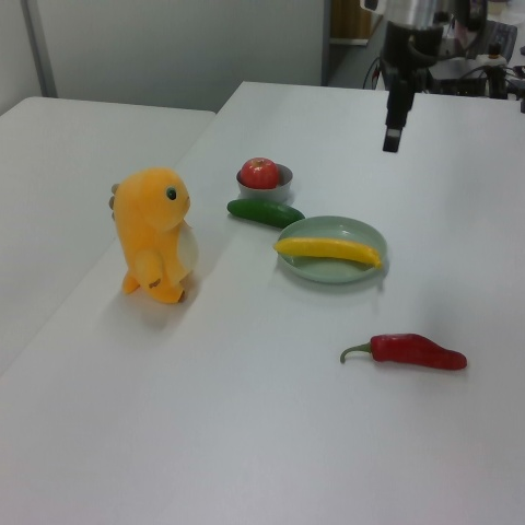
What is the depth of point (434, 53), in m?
0.896
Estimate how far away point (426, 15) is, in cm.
85.6
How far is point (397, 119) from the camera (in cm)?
90.3
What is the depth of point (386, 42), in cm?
90.8
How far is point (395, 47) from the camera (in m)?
0.896
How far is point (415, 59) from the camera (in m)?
0.892
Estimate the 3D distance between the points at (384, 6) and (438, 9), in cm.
7.3
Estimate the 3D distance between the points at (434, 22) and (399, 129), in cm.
14.5
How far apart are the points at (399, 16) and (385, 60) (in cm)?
6.4
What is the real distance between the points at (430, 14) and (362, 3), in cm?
12.0
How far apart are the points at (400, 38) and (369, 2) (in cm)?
8.4
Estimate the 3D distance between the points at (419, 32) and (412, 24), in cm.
5.2
